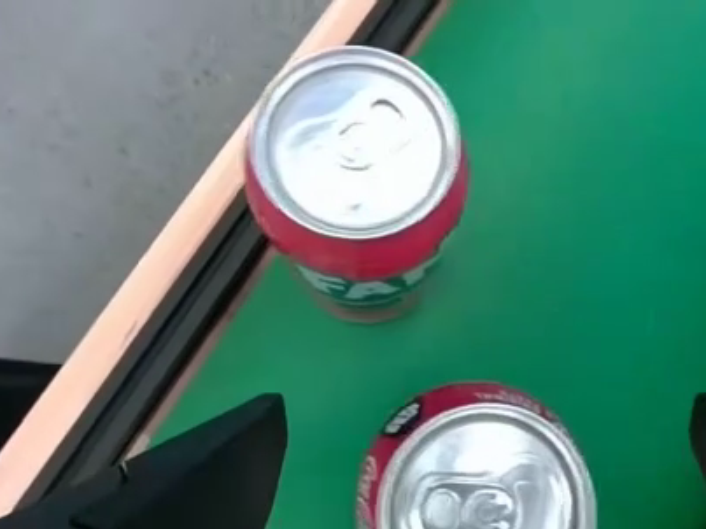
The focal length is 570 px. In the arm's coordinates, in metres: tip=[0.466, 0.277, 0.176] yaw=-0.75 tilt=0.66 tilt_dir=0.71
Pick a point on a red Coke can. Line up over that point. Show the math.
Red Coke can: pixel (475, 508)
Going straight down, the gripper lands at: (468, 436)
Gap right in the image ≈ 0.001 m
Gap up in the image ≈ -0.017 m
Image right, in the arm's axes = (cos(yaw), sin(yaw)) = (cos(-0.75), sin(-0.75)) = (0.732, -0.682)
Image up, in the arm's axes = (-sin(yaw), cos(yaw)) = (0.682, 0.732)
Move = gap right × image right + gap up × image up = 0.001 × (0.732, -0.682) + (-0.017) × (0.682, 0.732) = (-0.011, -0.013) m
Target = tip + move = (0.466, 0.277) + (-0.011, -0.013) = (0.455, 0.264) m
Length of the move = √((-0.011)² + (-0.013)²) = 0.017 m
Lined up before the move (within 0.02 m)? 0.017 < 0.02, so yes
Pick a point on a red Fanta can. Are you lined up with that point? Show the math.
Red Fanta can: pixel (354, 184)
Going straight down, the gripper lands at: (468, 436)
Gap right in the image ≈ -0.030 m
Gap up in the image ≈ 0.062 m
Image right, in the arm's axes = (cos(yaw), sin(yaw)) = (cos(-0.75), sin(-0.75)) = (0.732, -0.682)
Image up, in the arm's axes = (-sin(yaw), cos(yaw)) = (0.682, 0.732)
Move = gap right × image right + gap up × image up = -0.030 × (0.732, -0.682) + 0.062 × (0.682, 0.732) = (0.020, 0.066) m
Target = tip + move = (0.466, 0.277) + (0.020, 0.066) = (0.486, 0.343) m
Length of the move = √(0.020² + 0.066²) = 0.069 m
Lined up (within 0.02 m)? 0.069 ≥ 0.02, so no
